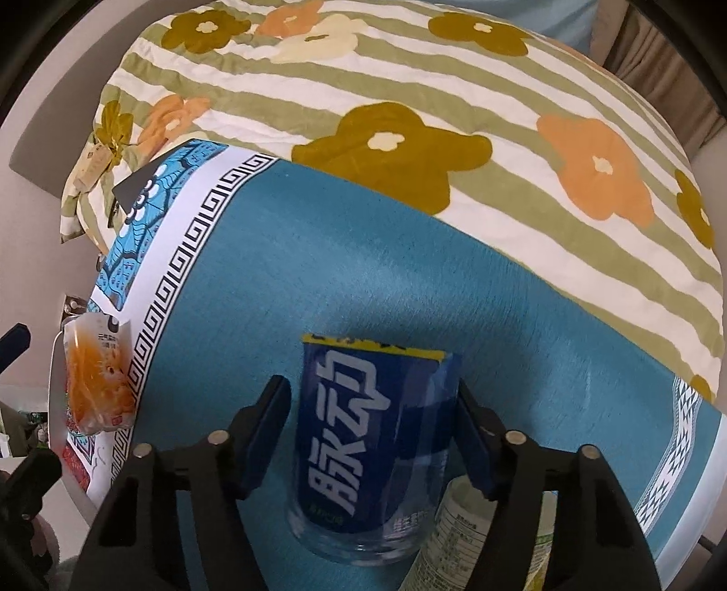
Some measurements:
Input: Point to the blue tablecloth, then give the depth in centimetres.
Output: 364,282, 15 cm
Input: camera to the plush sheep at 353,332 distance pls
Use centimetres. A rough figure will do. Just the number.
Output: Plush sheep not found
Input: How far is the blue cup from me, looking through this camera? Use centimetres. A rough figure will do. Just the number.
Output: 8
